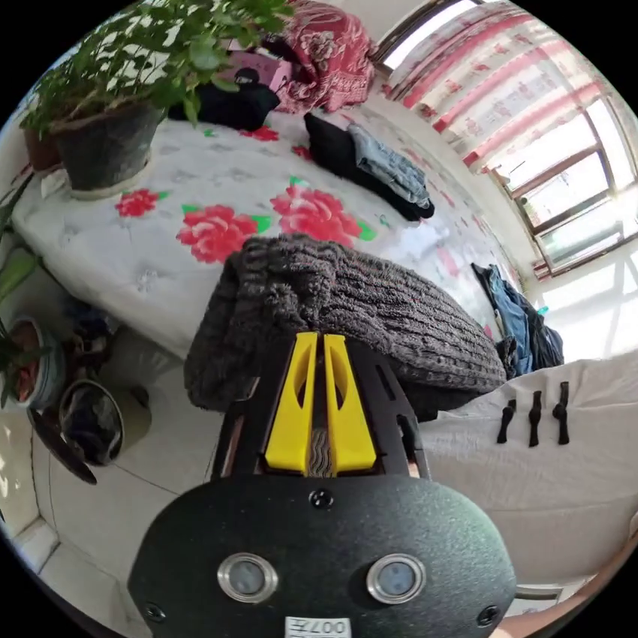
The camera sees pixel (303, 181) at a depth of 16.5 inches.
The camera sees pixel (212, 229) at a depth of 11.0 inches.
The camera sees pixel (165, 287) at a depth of 8.7 inches.
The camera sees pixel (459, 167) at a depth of 50.1 inches.
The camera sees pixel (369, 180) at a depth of 20.1 inches.
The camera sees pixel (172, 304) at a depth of 8.7 inches.
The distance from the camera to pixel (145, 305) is 8.2 inches.
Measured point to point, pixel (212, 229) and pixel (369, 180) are 17.8 inches apart.
